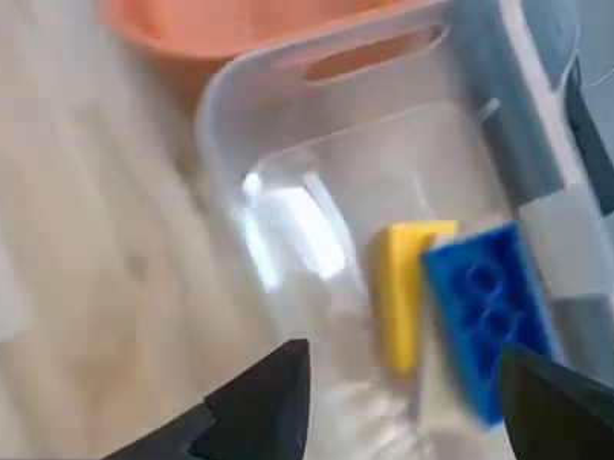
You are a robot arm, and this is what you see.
Along the line the hand is pointing, how far ahead of the fingertips does the yellow block seen at column 405, row 291 lie? No need to be exact. Spell it out.
Answer: nine centimetres
is the blue block seen at column 487, row 312 more right than the gripper fingers
Answer: yes
